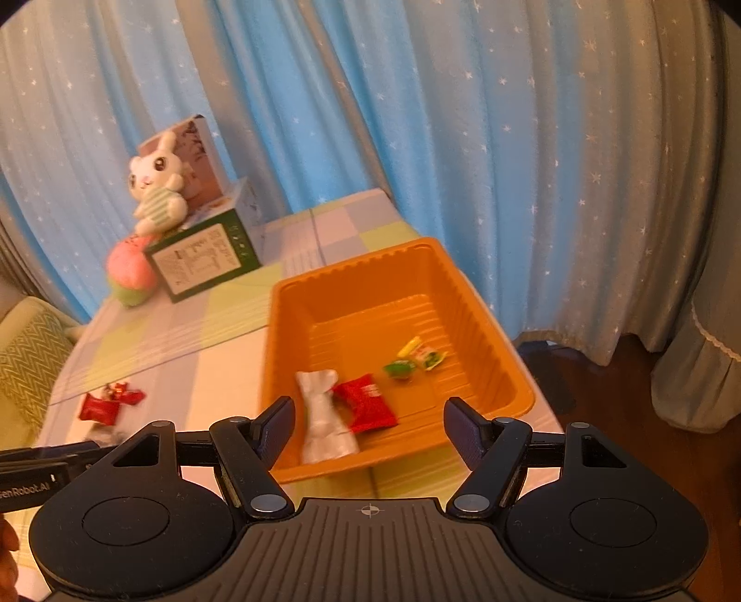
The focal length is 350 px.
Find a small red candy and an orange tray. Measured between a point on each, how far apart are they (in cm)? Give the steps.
Small red candy: pixel (361, 393), depth ~ 32.3 cm
Orange tray: pixel (346, 316), depth ~ 45.8 cm
Difference in the image plane ~ 7.8 cm
Depth difference = 45.8 - 32.3 = 13.5 cm
Straight-line distance = sqrt(difference in the image plane**2 + depth difference**2) = sqrt(7.8**2 + 13.5**2) = 15.6 cm
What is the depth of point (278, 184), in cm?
81.4
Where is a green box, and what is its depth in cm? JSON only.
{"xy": [217, 245], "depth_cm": 58.0}
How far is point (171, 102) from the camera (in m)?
0.681
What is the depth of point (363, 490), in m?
0.278
